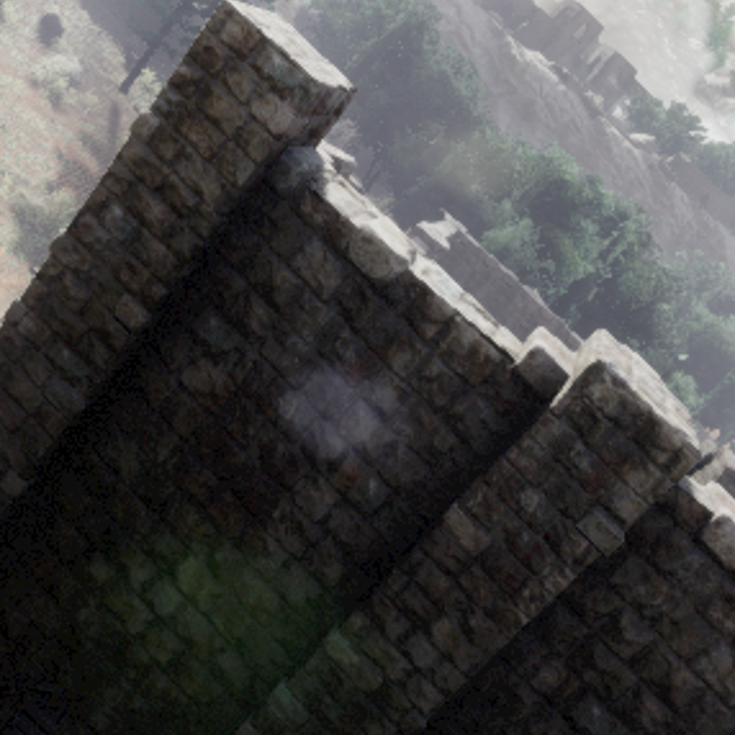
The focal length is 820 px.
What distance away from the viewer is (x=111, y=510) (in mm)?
10085

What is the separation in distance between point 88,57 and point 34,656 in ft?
95.6

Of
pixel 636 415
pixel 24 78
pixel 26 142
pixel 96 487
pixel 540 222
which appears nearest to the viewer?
pixel 636 415

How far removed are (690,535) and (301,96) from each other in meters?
5.68

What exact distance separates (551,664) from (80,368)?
5.91 m

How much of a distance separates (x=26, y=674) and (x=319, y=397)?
5.54 m

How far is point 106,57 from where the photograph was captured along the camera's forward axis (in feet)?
115

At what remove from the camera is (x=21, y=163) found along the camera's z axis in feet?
87.6

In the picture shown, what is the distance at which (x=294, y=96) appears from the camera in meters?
7.76

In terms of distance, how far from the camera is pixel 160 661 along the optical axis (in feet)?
34.2

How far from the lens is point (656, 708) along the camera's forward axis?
28.3ft

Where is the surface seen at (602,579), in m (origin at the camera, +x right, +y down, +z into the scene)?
(2.39, 2.07, 8.45)

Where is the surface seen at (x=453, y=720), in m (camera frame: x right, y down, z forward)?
(0.97, 3.75, 9.39)

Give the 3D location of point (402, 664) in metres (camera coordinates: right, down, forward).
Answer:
(0.40, 3.00, 8.93)

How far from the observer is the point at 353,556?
925cm

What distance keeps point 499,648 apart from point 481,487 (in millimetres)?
1703

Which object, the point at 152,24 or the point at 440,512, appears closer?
the point at 440,512

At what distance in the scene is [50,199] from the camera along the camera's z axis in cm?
2667

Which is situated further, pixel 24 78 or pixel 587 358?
pixel 24 78

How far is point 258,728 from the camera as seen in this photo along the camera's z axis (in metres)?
9.70

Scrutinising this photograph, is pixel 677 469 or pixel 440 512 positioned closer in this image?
pixel 677 469

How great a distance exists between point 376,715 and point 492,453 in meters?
3.08

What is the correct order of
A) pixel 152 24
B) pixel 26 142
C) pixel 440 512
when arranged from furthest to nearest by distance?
pixel 152 24, pixel 26 142, pixel 440 512
